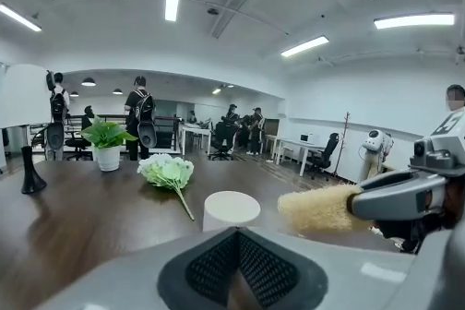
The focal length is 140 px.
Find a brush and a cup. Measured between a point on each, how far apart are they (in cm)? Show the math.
Brush: at (318, 208), depth ≈ 12.9 cm
Cup: at (232, 208), depth ≈ 19.1 cm
Gap across the image ≈ 9.4 cm
Depth gap = 19.1 - 12.9 = 6.2 cm
Straight-line distance = sqrt(gap across the image^2 + depth gap^2) = sqrt(9.4^2 + 6.2^2) = 11.3 cm
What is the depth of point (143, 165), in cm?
38.5
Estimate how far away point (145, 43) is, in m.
2.392
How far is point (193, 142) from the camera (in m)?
4.223
